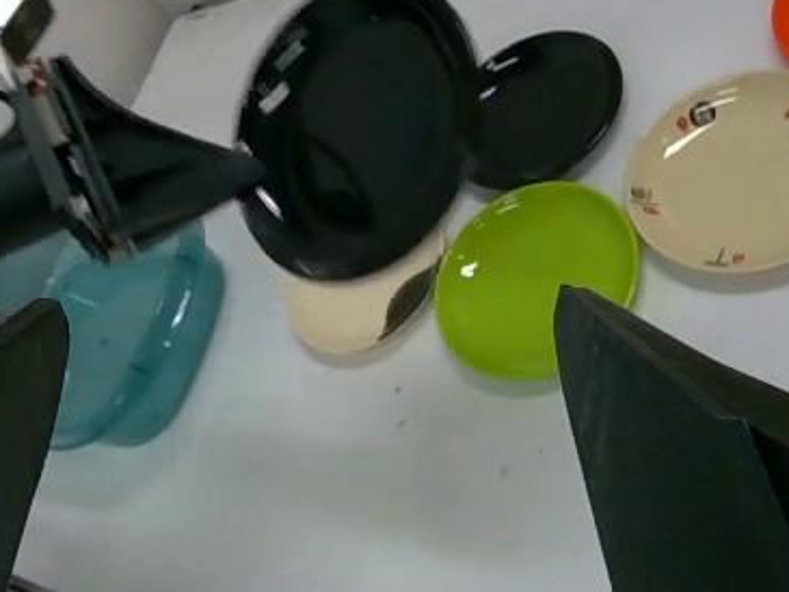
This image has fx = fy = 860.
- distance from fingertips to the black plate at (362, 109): 26.3 cm
